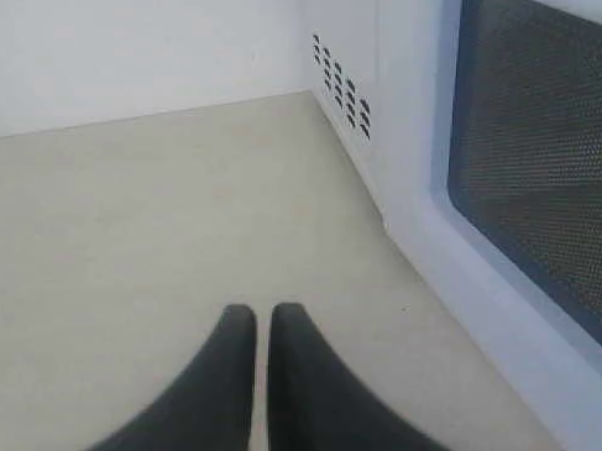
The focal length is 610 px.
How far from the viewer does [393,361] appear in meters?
0.29

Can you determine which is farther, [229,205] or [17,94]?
[17,94]

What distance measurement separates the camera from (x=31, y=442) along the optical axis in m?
0.27

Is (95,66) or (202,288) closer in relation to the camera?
(202,288)

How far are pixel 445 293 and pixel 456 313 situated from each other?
1.2cm

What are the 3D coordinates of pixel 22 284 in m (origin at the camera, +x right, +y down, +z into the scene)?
(-0.172, 0.037, 0.372)

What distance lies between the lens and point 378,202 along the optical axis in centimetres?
38.2

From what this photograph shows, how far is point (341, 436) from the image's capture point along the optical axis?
0.235 feet

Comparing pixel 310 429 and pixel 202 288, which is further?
pixel 202 288

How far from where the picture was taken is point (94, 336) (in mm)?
326

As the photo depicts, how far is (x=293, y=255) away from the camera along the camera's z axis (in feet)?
1.21

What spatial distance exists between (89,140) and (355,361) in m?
0.36

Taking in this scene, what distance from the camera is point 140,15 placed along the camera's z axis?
1.702 ft

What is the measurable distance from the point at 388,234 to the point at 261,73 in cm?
26.4

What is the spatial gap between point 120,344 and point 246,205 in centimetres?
14.1

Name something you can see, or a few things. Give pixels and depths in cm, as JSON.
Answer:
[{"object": "white wall", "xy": [87, 25], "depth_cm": 51.5}]

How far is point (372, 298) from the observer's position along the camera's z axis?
33.0 cm

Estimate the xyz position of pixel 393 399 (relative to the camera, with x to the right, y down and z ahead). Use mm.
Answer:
(41, 77, 274)
